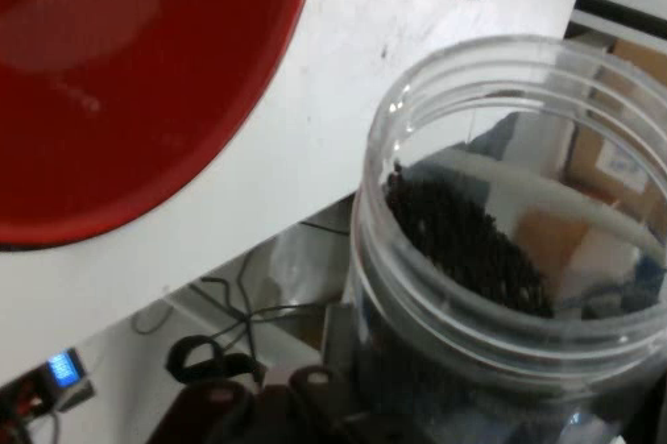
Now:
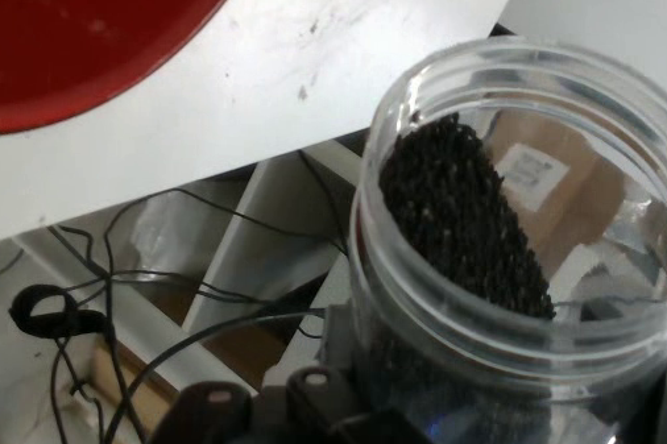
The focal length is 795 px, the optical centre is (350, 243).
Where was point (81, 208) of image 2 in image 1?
[198, 271]
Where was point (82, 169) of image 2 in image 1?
[191, 235]
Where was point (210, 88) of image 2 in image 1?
[294, 135]
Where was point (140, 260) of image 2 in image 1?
[281, 292]
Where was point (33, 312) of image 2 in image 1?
[187, 363]
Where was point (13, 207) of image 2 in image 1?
[137, 283]
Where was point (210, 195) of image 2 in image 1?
[333, 223]
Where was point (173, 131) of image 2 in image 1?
[268, 182]
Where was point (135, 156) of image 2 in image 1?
[237, 212]
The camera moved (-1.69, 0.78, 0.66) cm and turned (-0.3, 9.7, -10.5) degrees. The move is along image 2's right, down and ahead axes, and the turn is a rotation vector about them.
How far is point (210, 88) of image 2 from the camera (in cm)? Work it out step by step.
Match in image 1: (294, 135)
Lens distortion: small
Without the rotation = (294, 135) rotated by (0.3, -9.7, 10.5) degrees = (178, 107)
Shift in x = 178 - 210 = -32 px
Pixels from centre = 178 - 350 = -172 px
Depth = (focal length * move right - pixels from centre * move ahead) / shift = (795 * (-1.69) - (-172) * 0.66) / (-32) = (-1343.55 - (-113.52)) / (-32) = -1230.03 / (-32) = 38.4 cm
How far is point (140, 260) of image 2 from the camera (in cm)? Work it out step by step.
Match in image 1: (281, 292)
Lens distortion: small
Without the rotation = (281, 292) rotated by (0.3, -9.7, 10.5) degrees = (135, 263)
Shift in x = 135 - 140 = -5 px, too small to triangulate
Depth by eye ~ 157.1 cm
